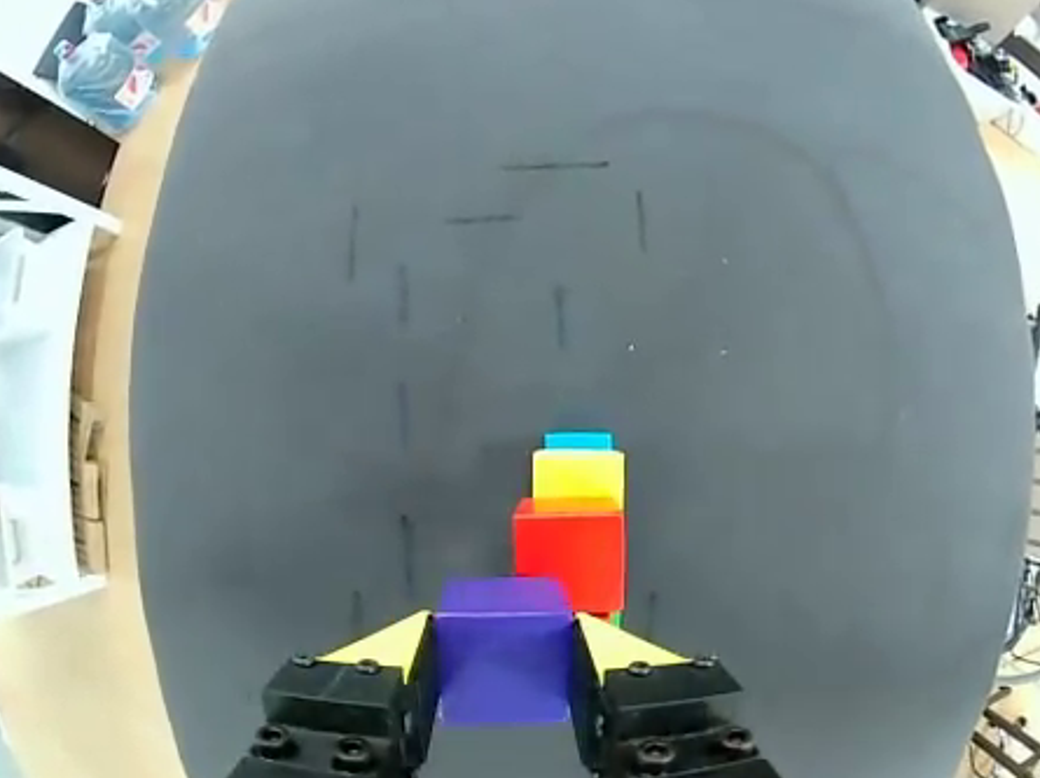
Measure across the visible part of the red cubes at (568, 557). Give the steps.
Actual size ≈ 3.0 cm
Edge pixels: (515, 557), (625, 557)
Size in pixels = 625 - 515 = 110 px
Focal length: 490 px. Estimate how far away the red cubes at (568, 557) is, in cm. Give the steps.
Depth = focal length · actual size / size in pixels = 490 · 3.0 / 110 = 13.4 cm
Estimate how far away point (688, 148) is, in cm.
23.9
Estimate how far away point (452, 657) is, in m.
0.103
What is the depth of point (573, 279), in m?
0.247
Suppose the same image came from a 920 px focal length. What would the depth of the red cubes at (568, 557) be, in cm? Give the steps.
Depth = focal length · actual size / size in pixels = 920 · 3.0 / 110 = 25.1 cm
